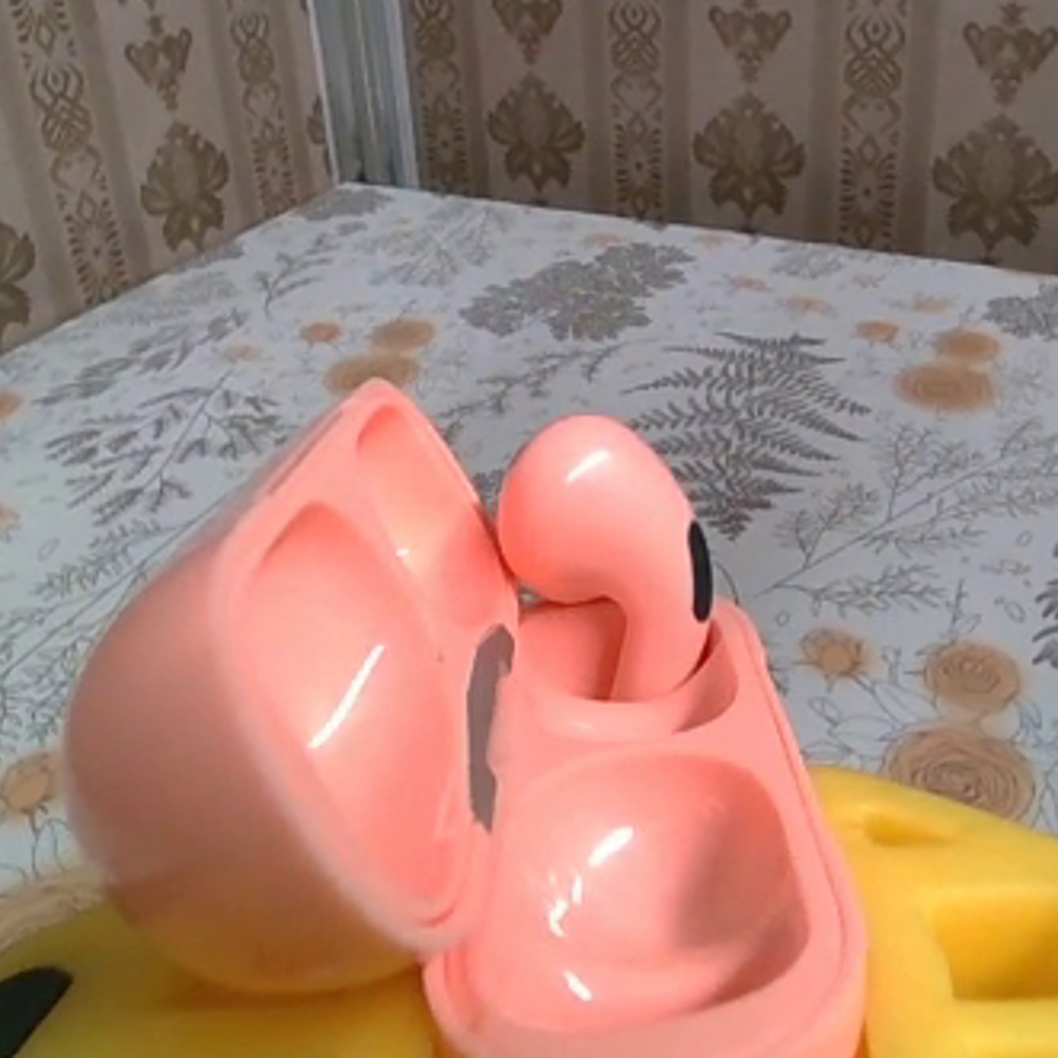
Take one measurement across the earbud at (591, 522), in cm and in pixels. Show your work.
True size ≈ 2.1 cm
Endpoints: (528, 447), (701, 653)
Size in the image = √((701 − 528)² + (653 − 447)²) = 269 px
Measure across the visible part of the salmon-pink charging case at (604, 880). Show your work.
True size ≈ 4.1 cm
Endpoints: (149, 589), (858, 1042)
Size in the image = √((858 − 149)² + (1042 − 589)²) = 841 px
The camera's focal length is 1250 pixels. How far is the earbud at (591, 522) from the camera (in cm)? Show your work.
Depth = focal length × true size / size in the image = 1250 × 2.1 / 269 = 9.8 cm
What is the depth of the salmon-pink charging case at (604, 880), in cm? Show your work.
Depth = focal length × true size / size in the image = 1250 × 4.1 / 841 = 6.1 cm
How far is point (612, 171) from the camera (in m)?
0.767
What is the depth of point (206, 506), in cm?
44.4
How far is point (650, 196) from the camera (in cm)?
76.1
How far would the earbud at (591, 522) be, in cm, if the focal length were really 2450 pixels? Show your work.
Depth = focal length × true size / size in the image = 2450 × 2.1 / 269 = 19.1 cm
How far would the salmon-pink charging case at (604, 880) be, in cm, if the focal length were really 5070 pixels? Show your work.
Depth = focal length × true size / size in the image = 5070 × 4.1 / 841 = 24.7 cm
